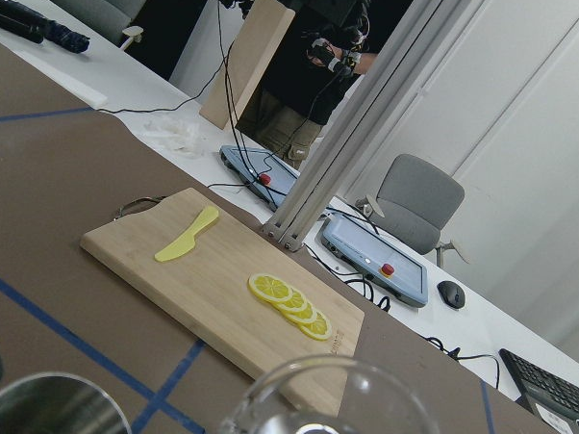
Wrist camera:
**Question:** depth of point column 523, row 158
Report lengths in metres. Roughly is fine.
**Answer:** 2.4 m.

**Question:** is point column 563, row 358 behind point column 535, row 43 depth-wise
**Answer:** No.

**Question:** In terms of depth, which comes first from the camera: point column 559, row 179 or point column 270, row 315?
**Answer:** Point column 270, row 315.

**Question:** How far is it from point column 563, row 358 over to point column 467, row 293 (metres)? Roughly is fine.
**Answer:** 0.3 m.

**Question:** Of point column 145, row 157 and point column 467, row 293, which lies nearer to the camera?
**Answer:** Point column 145, row 157.

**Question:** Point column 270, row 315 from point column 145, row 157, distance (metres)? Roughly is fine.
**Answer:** 0.4 m.

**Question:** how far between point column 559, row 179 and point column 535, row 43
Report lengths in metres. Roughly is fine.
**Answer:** 0.7 m.

